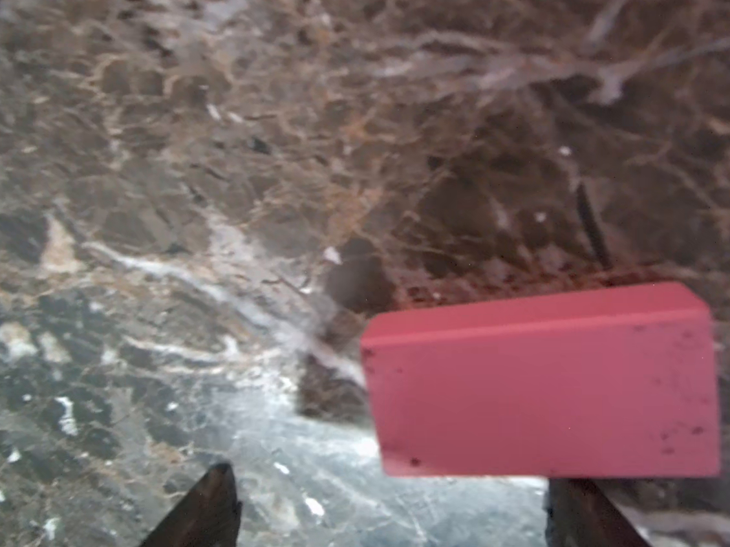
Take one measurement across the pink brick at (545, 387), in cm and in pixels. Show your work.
Real size: about 5.9 cm
Edges: (369, 397), (716, 378)
Size in the image = sqrt((716 - 369)^2 + (397 - 378)^2) = 348 px
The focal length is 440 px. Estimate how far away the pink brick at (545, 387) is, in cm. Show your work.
Depth = focal length * real size / size in the image = 440 * 5.9 / 348 = 7.5 cm
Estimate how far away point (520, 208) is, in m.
0.085
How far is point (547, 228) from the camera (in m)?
0.085
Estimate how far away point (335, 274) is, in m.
0.098
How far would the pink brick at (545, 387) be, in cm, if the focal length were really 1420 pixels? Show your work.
Depth = focal length * real size / size in the image = 1420 * 5.9 / 348 = 24.1 cm
